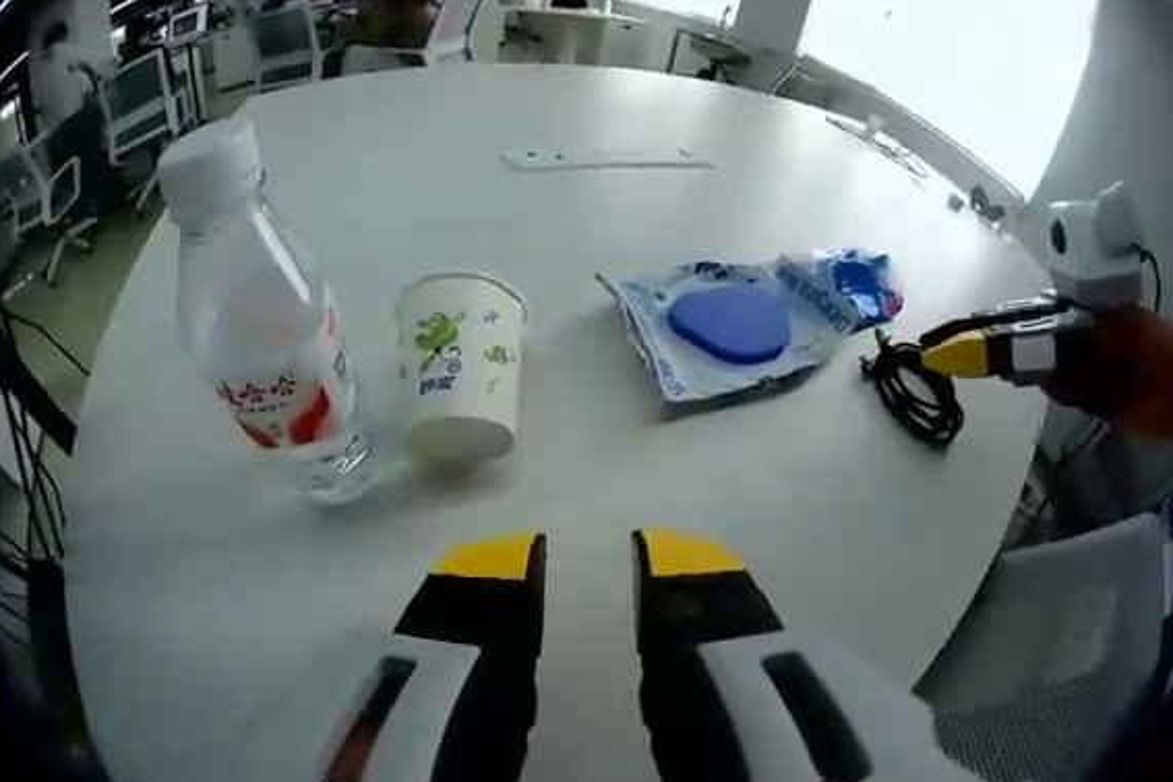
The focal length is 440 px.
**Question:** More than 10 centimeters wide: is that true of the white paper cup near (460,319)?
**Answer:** No

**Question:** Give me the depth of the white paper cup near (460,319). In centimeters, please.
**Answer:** Roughly 19.9 centimeters

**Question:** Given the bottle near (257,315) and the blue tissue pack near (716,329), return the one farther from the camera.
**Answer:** The blue tissue pack

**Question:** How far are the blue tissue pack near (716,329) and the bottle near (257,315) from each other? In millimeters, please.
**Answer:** Roughly 272 millimeters

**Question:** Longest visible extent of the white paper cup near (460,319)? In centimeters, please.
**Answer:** Roughly 9.4 centimeters

